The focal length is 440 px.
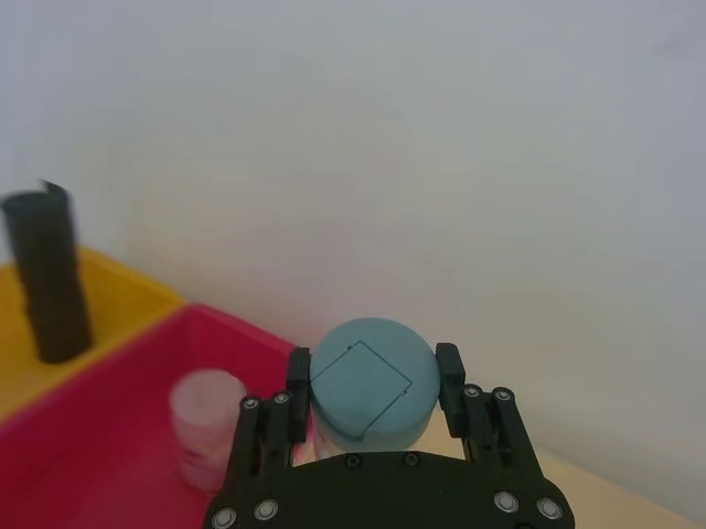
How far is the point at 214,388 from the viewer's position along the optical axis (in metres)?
0.31

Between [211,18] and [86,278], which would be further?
[86,278]

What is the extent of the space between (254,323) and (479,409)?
1.229ft

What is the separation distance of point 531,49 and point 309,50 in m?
0.16

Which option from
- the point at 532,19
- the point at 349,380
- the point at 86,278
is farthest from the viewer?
the point at 86,278

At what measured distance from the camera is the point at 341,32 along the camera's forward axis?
0.32 metres

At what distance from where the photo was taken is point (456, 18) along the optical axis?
28.1 centimetres

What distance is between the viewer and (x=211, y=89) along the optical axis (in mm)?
381

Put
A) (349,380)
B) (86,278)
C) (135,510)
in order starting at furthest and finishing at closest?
1. (86,278)
2. (135,510)
3. (349,380)

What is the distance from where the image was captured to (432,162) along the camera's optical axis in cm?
32.5

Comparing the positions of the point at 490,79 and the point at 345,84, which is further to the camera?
the point at 345,84

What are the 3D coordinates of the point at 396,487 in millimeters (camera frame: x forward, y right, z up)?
(101, 10, -53)

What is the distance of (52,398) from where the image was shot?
12.11 inches

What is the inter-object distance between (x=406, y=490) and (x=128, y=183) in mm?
477

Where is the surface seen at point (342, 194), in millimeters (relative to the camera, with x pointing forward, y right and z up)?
(369, -9, 58)

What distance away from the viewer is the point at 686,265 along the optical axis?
0.28 metres

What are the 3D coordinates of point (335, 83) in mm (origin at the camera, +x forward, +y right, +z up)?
(332, -13, 138)

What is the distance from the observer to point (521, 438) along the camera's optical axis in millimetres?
128

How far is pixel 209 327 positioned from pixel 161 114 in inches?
8.27

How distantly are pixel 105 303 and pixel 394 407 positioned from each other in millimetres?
411

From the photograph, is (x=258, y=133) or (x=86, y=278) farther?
(x=86, y=278)

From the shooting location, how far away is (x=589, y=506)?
0.32 metres

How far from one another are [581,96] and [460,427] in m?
0.23
